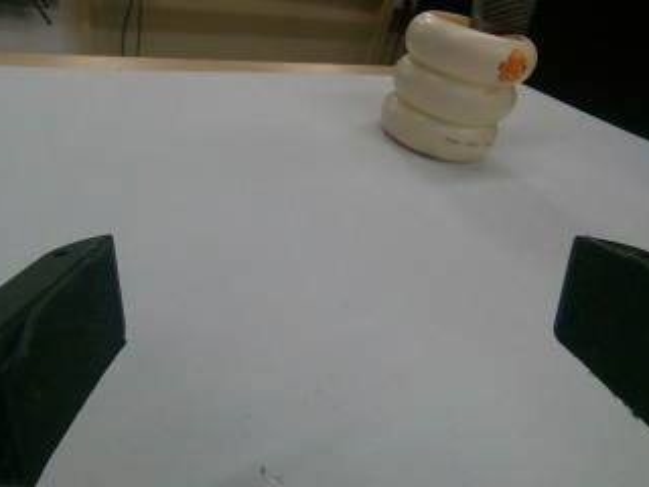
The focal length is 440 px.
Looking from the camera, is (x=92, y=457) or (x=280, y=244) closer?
(x=92, y=457)

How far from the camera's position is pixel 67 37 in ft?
5.04

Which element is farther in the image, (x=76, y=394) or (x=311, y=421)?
(x=311, y=421)

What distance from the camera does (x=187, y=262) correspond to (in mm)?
206

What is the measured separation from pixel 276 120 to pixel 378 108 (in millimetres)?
131

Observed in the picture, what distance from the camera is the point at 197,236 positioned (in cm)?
22.4

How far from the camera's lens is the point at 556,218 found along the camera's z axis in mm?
345

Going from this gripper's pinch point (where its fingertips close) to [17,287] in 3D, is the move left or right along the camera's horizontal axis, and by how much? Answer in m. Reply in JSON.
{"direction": "left", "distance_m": 0.050}

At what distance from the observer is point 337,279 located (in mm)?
224

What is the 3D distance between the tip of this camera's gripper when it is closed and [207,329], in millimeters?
89

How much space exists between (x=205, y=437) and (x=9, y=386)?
0.10 m

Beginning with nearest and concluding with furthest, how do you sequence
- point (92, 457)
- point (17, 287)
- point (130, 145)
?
1. point (17, 287)
2. point (92, 457)
3. point (130, 145)

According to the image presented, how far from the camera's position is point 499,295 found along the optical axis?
247 millimetres

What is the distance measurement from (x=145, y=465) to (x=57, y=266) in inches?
3.41

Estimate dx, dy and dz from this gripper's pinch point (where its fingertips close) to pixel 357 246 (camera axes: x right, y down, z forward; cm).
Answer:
(1.7, 0.0, 13.9)

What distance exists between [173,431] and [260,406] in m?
0.03

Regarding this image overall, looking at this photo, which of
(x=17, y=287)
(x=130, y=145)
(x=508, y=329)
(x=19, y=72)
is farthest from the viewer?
(x=19, y=72)

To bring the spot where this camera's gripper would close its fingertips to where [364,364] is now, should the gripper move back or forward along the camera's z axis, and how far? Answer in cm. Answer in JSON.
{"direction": "forward", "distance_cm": 7.3}

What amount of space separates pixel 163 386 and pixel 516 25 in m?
0.36

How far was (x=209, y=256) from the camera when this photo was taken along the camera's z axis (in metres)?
0.21

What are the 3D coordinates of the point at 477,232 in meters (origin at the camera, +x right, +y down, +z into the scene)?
(0.100, -0.007, 0.298)

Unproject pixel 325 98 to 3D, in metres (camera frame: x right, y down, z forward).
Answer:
(0.000, -0.145, 0.442)

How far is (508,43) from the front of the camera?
32.5 centimetres

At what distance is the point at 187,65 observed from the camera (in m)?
0.47

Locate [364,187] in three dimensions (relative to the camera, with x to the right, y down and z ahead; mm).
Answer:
(27, -39, 310)

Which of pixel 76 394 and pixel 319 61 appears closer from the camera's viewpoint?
pixel 76 394

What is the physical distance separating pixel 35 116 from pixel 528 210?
1.176 ft
